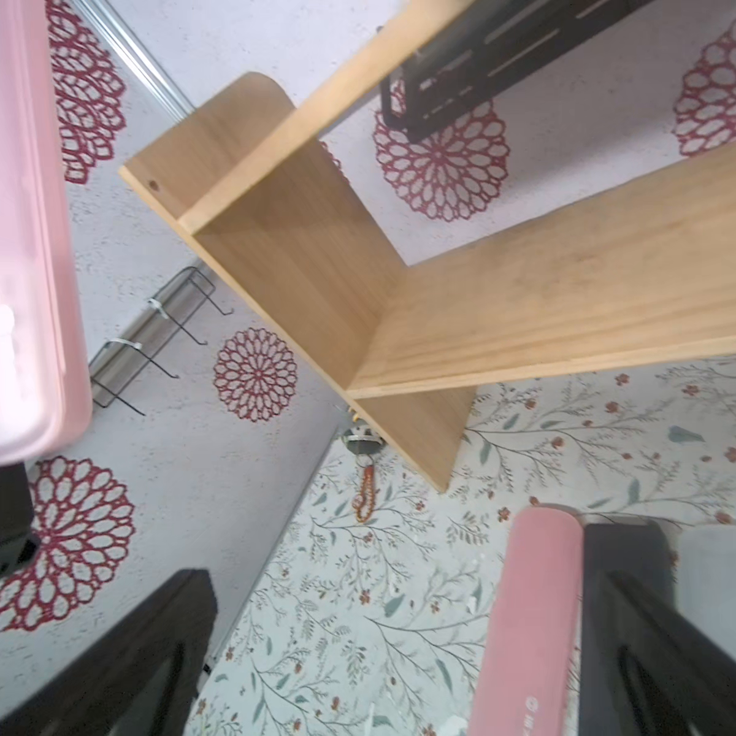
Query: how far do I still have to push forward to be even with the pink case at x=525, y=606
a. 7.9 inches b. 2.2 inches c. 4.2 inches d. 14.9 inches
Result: a. 7.9 inches
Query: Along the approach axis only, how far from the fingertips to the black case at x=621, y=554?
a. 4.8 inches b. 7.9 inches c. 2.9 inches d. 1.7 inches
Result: b. 7.9 inches
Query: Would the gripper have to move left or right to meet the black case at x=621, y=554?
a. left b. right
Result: b. right
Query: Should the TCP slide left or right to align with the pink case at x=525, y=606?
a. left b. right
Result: b. right
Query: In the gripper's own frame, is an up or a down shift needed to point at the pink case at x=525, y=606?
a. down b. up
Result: a. down
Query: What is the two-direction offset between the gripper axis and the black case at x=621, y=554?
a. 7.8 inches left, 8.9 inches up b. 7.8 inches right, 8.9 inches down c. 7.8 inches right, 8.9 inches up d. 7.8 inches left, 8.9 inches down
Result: b. 7.8 inches right, 8.9 inches down
